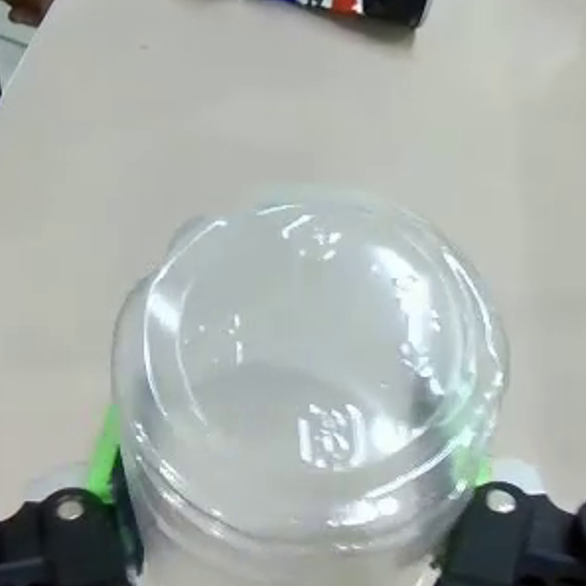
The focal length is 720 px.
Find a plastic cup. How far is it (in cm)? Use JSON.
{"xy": [310, 352], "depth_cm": 11.6}
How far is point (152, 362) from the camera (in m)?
0.115
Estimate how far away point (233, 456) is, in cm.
10.7
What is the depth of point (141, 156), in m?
0.253
